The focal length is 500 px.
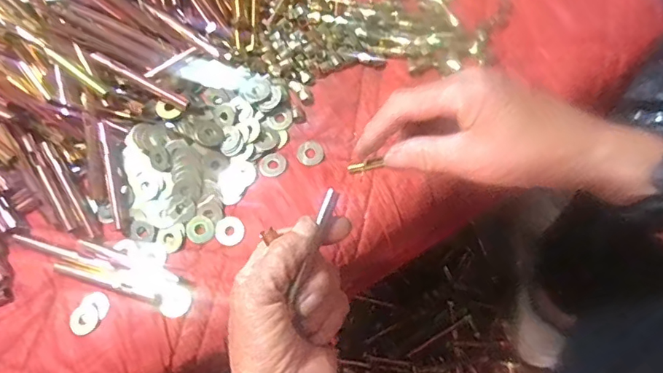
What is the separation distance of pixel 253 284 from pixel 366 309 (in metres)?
0.49

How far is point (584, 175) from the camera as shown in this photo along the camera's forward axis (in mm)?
274

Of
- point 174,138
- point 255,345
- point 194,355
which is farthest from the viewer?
point 174,138

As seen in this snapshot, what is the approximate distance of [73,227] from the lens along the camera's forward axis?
1.326 ft

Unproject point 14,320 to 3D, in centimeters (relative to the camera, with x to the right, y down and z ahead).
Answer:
(-24.1, 10.2, 38.3)

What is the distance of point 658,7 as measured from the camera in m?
0.43

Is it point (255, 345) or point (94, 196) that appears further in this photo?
point (94, 196)

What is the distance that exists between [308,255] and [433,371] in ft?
1.49

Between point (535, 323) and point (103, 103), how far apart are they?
1.977ft

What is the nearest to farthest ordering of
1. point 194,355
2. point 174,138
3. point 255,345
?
point 255,345 → point 194,355 → point 174,138

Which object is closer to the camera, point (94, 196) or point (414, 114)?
point (414, 114)

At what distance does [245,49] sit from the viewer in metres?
0.44

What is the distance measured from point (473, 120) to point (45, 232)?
0.34 metres

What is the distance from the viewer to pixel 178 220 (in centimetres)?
39.6

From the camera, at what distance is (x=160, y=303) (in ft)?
1.24

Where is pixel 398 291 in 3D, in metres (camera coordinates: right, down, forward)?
(0.099, 0.156, 0.746)

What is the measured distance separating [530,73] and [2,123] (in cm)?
43.2

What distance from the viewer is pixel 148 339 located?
0.37 meters

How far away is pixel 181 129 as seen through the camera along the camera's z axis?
417mm

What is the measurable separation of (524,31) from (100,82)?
363mm

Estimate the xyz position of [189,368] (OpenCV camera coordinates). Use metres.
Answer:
(-0.105, 0.135, 0.373)

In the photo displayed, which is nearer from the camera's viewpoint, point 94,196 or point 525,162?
point 525,162

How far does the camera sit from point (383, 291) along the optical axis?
758 mm
